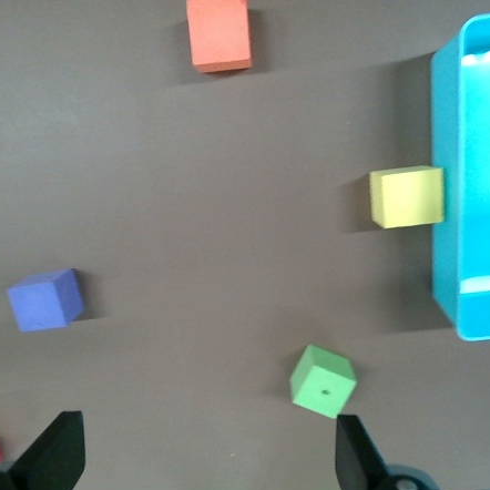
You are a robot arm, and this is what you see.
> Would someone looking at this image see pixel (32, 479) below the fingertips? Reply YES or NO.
YES.
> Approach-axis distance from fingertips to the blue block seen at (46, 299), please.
That'd be 36.5 centimetres.
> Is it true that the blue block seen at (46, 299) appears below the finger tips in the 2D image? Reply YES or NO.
NO.
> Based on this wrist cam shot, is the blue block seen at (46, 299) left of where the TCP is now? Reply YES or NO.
YES
